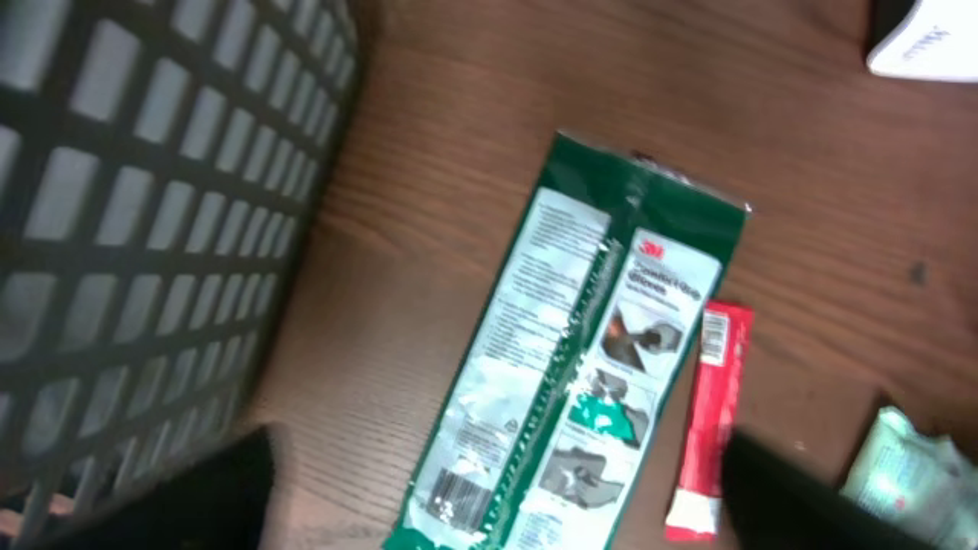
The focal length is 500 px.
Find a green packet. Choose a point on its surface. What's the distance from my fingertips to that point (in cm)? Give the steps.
Where the fingertips would meet: pixel (487, 451), depth: about 9.5 cm
Green packet: pixel (627, 237), depth: about 32.5 cm
Forward = object depth - fingertip depth = 32.5 - 9.5 = 23.0 cm
Right of the fingertips: about 8.9 cm
Down from the fingertips: about -5.9 cm
Straight-line distance = sqrt(forward^2 + right^2 + down^2) = sqrt(23.0^2 + 8.9^2 + (-5.9)^2) = 25.4 cm
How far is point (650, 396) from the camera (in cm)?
32.0
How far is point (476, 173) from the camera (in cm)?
34.4
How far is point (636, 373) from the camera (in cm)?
31.9
